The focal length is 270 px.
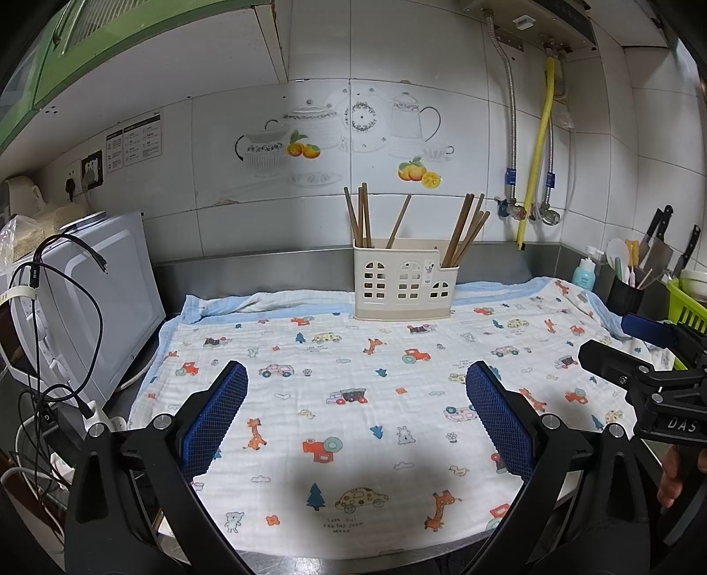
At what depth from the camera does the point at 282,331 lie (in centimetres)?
48.2

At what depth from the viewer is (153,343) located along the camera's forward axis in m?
0.42

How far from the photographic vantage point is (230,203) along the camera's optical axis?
0.50 metres

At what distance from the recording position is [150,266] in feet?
1.43

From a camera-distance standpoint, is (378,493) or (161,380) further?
(161,380)

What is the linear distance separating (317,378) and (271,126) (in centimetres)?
46.7

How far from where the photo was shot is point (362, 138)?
1.614ft

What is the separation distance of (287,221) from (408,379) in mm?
383

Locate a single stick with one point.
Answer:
[398, 222]

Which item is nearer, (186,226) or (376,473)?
(376,473)

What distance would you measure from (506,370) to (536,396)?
0.231 feet

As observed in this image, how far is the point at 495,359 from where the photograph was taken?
396 mm

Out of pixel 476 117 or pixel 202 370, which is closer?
pixel 202 370

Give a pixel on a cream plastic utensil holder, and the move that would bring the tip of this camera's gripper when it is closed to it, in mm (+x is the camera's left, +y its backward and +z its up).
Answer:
(400, 288), offset (-79, -357, 32)

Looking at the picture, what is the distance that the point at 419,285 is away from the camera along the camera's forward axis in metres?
0.48

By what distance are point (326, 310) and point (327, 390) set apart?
0.22m

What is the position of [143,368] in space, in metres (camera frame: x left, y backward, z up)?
(0.377, -0.356, -0.145)

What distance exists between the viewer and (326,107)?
1.485 ft

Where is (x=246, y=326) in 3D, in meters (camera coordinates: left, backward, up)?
(0.210, -0.488, -0.077)
